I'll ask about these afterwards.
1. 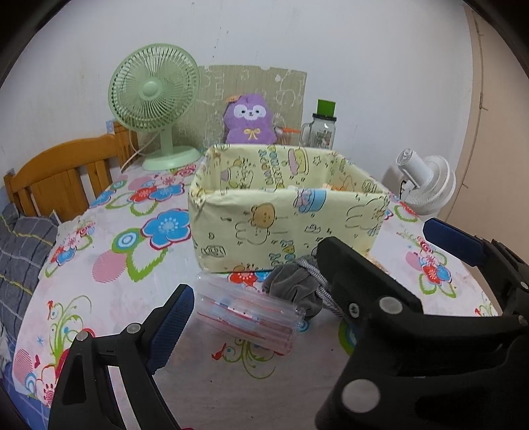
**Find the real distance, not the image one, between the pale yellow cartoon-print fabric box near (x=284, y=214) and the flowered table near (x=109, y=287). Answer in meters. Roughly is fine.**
0.21

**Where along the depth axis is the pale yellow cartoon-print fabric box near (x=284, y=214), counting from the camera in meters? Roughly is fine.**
0.17

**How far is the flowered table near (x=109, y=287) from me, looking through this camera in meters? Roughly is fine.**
0.17

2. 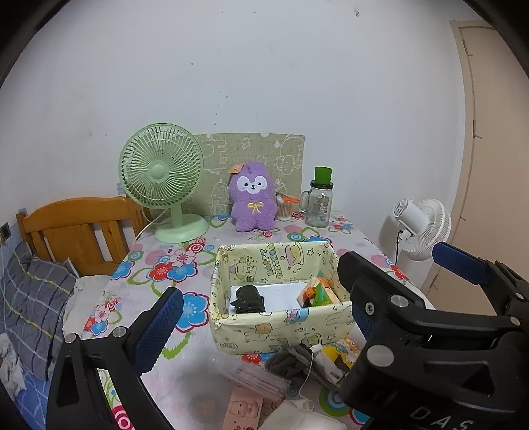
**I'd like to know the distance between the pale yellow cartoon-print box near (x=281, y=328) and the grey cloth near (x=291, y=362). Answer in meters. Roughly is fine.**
0.05

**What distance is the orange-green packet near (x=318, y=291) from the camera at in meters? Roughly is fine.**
0.30

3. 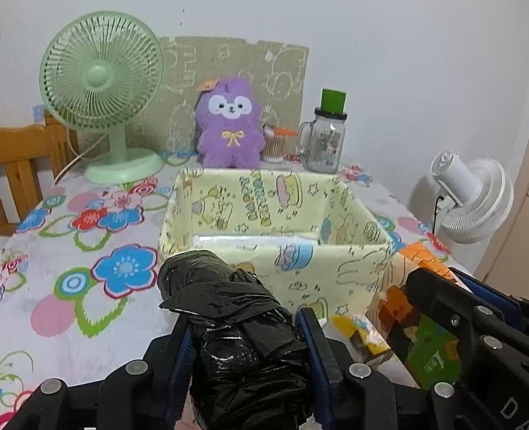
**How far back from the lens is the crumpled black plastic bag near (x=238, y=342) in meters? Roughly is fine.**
0.09

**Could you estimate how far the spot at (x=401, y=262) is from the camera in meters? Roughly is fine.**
0.14

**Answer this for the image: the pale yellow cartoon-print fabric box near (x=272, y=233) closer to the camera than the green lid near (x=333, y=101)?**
yes

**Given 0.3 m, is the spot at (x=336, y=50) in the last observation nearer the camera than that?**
no

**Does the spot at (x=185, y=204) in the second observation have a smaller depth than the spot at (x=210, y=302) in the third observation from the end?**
no

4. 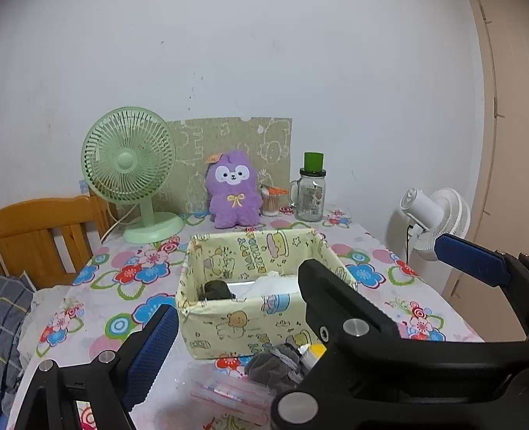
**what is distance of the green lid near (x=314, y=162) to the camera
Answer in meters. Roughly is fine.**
0.61

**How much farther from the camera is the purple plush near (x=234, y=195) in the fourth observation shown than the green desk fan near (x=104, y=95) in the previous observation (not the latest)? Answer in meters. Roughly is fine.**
0.21

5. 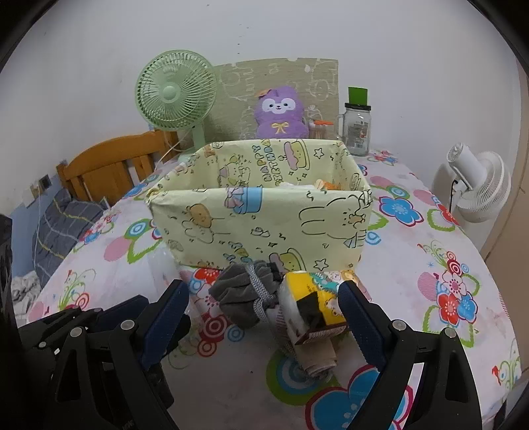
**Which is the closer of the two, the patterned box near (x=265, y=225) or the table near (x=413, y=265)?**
patterned box

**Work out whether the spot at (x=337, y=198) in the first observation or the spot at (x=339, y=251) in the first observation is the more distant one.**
spot at (x=337, y=198) in the first observation

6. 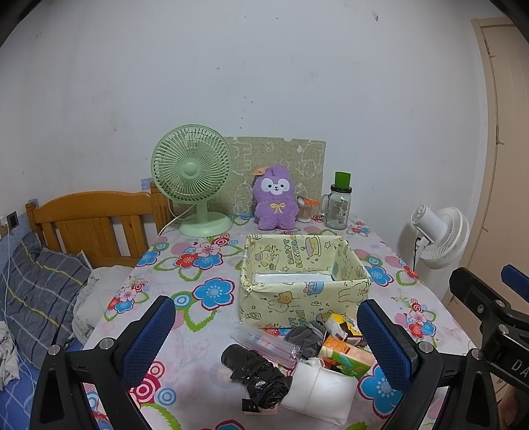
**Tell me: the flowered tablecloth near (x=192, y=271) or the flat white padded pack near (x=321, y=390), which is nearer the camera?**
flat white padded pack

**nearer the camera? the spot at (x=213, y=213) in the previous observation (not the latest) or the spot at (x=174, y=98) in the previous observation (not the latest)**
spot at (x=213, y=213) in the previous observation (not the latest)

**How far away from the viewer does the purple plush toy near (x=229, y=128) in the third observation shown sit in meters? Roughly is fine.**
0.57

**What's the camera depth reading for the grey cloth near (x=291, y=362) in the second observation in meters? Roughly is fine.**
0.22

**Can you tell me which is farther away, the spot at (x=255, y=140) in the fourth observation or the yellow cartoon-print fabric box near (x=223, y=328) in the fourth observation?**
spot at (x=255, y=140) in the fourth observation

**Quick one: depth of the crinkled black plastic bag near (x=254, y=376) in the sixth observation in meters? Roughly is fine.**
0.20

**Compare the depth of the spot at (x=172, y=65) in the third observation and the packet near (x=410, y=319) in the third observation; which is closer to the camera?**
packet near (x=410, y=319) in the third observation

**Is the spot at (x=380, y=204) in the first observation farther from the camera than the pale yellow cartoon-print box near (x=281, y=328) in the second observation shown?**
no

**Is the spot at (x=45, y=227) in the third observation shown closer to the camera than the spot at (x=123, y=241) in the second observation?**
yes

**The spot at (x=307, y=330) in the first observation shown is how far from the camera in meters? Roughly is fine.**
0.17

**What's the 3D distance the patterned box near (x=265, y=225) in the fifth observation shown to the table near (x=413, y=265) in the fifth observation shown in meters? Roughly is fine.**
0.18

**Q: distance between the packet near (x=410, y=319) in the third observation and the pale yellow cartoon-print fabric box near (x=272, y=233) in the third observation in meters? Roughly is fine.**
0.25

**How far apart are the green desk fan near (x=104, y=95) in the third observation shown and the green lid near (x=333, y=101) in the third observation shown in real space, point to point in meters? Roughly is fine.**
0.43

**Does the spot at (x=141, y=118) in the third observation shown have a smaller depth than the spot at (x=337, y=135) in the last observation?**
yes

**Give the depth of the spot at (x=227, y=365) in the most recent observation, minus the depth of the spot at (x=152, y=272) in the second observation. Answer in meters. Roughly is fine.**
-0.17

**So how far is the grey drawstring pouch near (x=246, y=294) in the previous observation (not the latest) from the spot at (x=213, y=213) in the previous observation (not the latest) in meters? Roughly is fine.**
0.07

